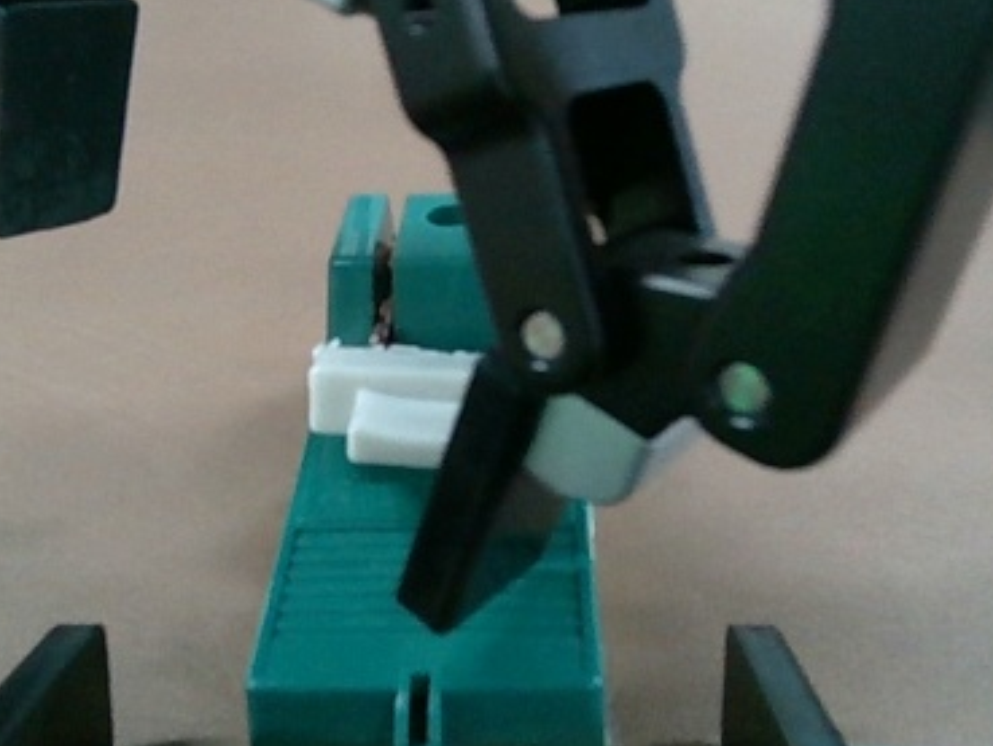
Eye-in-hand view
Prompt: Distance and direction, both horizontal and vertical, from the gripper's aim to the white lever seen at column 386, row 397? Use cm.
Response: left by 0.3 cm; up by 4.9 cm

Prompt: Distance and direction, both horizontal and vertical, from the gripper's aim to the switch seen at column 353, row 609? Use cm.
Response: left by 0.6 cm; up by 2.5 cm

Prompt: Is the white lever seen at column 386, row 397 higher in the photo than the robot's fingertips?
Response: yes

